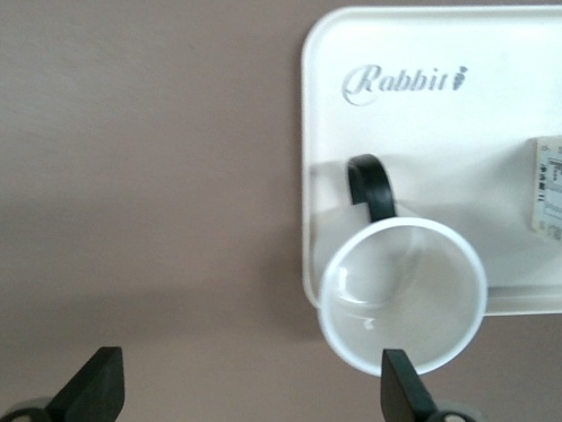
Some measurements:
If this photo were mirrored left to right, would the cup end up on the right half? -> No.
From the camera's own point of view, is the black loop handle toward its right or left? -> Right.
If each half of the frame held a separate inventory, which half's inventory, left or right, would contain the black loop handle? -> Right.
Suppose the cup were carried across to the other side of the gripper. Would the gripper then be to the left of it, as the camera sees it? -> No.
